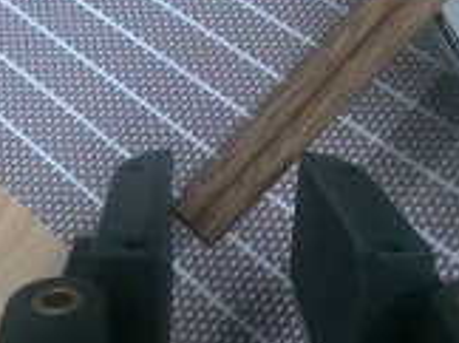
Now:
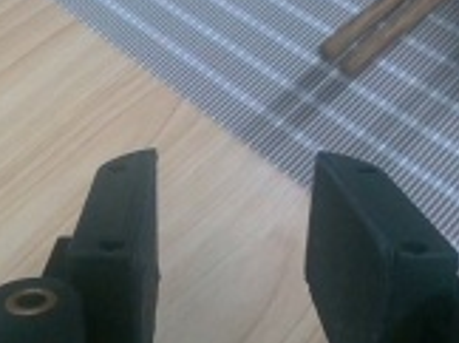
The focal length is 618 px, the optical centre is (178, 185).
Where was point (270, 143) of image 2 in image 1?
hidden
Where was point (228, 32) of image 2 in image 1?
[75, 93]
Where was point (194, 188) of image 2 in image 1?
hidden
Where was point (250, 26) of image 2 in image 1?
[106, 84]
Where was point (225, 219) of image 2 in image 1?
out of view
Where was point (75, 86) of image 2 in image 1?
out of view
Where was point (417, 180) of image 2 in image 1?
hidden
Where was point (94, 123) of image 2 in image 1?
out of view
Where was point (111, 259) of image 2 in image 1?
on the gripper
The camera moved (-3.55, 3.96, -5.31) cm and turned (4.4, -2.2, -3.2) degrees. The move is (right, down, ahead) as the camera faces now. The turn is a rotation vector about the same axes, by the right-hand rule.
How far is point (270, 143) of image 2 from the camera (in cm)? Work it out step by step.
In image 1: hidden, so can't triangulate
Depth ≈ 18.6 cm
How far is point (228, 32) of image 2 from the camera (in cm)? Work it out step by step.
In image 1: (75, 93)
Lens distortion: small
Corrected for the turn = (75, 93) rotated by (-4.4, 2.2, 3.2) degrees = (104, 137)
Parallax in x = 104 - 228 = -124 px
Pixels from centre = 104 - 178 = -74 px
Depth = (focal length * move right - pixels from centre * move ahead) / parallax = (618 * (-3.55) - (-74) * (-5.31)) / (-124) = (-2193.9 - 392.94) / (-124) = -2586.84 / (-124) = 20.9 cm
